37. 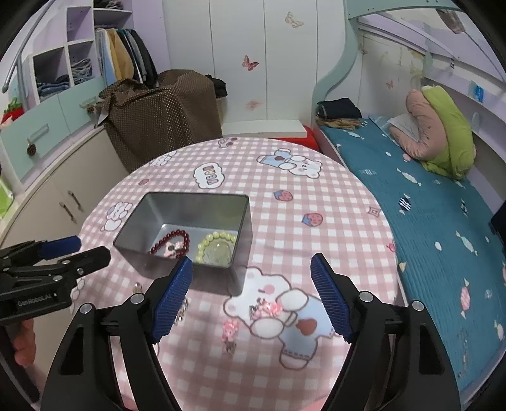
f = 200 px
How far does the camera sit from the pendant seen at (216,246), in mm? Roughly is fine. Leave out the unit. 245
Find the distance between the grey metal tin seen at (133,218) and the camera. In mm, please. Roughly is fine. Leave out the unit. 217
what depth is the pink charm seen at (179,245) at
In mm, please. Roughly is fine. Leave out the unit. 247
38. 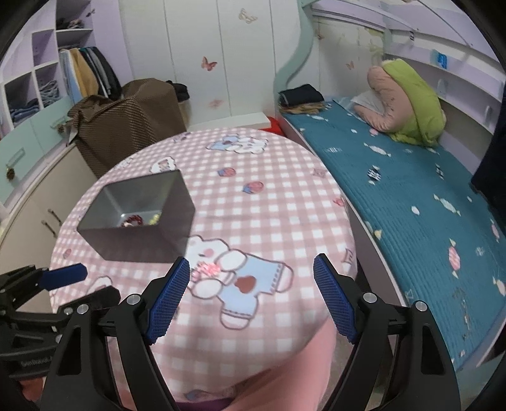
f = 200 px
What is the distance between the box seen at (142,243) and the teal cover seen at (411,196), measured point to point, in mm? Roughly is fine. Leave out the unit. 911
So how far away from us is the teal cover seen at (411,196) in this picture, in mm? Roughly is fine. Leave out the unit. 614
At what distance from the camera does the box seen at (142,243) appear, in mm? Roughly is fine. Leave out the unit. 189
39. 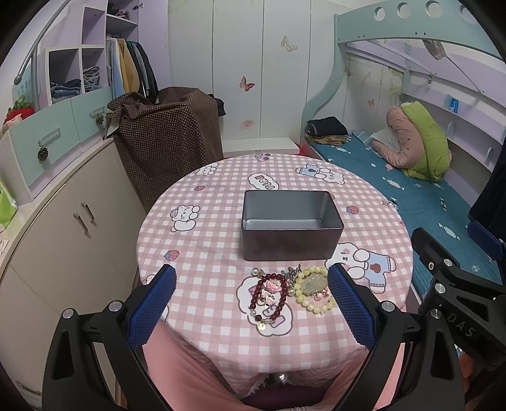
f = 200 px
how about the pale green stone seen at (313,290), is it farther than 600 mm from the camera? No
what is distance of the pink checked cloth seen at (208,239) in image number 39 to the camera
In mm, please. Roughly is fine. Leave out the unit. 334
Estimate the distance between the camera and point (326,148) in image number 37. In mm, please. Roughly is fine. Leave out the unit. 1208
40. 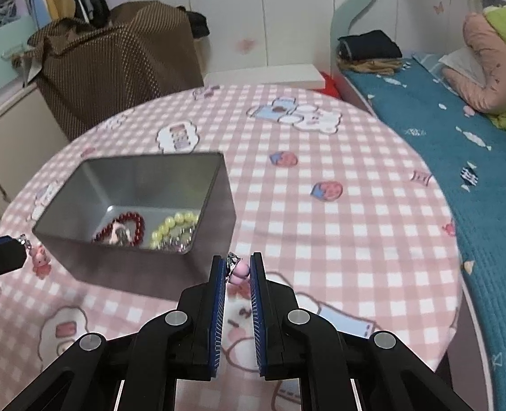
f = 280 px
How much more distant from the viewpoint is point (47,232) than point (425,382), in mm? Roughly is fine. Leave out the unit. 138
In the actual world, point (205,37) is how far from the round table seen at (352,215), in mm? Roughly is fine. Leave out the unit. 1523
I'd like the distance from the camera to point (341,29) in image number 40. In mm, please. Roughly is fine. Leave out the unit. 1285
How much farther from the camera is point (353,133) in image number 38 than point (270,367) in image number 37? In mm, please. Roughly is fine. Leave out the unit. 903
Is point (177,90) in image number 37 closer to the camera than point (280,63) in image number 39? Yes
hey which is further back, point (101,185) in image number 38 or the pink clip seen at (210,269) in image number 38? point (101,185) in image number 38
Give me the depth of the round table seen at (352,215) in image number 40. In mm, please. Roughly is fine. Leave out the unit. 239
